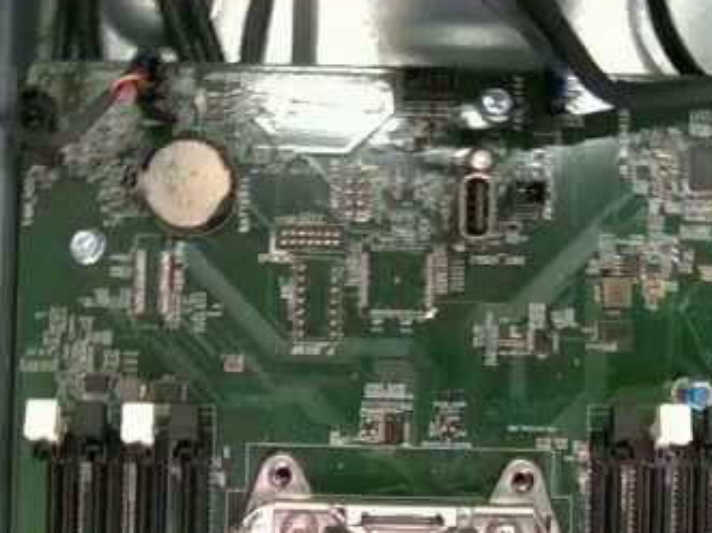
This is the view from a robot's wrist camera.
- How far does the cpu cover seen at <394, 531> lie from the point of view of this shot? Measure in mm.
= 186
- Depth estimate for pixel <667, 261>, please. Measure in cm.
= 20.1
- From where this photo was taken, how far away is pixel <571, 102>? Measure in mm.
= 203
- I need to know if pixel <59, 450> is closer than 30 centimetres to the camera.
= yes
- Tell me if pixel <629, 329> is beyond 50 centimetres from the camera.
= no
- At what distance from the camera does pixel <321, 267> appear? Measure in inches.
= 7.9
